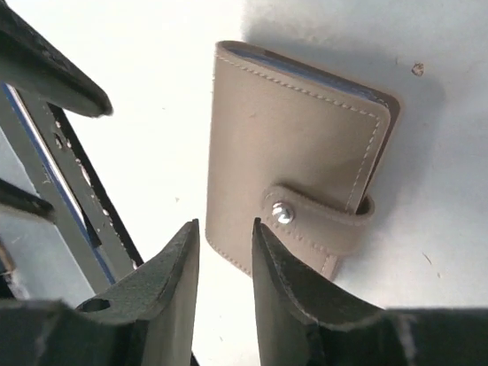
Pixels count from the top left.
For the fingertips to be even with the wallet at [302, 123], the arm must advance 2.4 cm.
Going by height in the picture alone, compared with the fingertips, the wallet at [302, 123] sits higher.
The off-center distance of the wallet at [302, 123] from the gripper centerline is 2.8 cm right.
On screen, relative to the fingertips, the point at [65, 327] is lower.
